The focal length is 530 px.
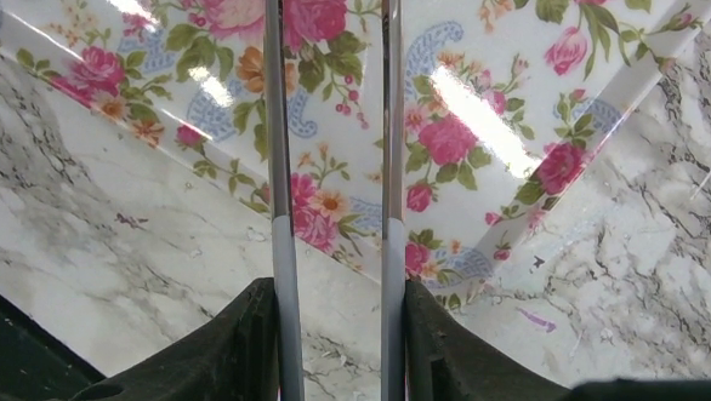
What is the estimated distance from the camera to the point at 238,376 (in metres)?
0.092

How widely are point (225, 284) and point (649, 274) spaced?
0.718 feet

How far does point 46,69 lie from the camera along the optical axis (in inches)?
8.30

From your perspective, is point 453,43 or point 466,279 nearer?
point 453,43

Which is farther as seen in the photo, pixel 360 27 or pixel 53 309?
pixel 53 309

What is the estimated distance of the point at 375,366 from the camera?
0.279 meters

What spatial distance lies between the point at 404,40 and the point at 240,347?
166 mm

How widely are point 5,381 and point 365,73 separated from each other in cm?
24.3

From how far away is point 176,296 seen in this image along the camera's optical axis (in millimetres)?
260

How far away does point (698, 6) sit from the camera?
21.9cm

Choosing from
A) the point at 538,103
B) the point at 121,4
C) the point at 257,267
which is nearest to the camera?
the point at 121,4

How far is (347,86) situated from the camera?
230 mm

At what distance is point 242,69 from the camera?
0.226 m

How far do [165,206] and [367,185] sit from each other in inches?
3.71

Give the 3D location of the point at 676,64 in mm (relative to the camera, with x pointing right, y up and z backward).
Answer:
(146, 62, -239)

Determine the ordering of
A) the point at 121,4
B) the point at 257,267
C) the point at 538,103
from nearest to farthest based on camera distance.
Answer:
the point at 121,4, the point at 538,103, the point at 257,267

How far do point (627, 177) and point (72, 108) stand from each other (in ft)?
0.847

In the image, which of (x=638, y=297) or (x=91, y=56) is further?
(x=638, y=297)

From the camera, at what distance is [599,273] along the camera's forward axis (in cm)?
26.9

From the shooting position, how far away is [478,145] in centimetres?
24.2

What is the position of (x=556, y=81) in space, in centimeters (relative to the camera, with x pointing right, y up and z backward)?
(8.9, 5.3, -23.5)

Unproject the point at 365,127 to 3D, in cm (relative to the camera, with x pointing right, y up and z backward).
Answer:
(0.5, 3.2, -23.6)

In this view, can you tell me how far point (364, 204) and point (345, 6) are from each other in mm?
86
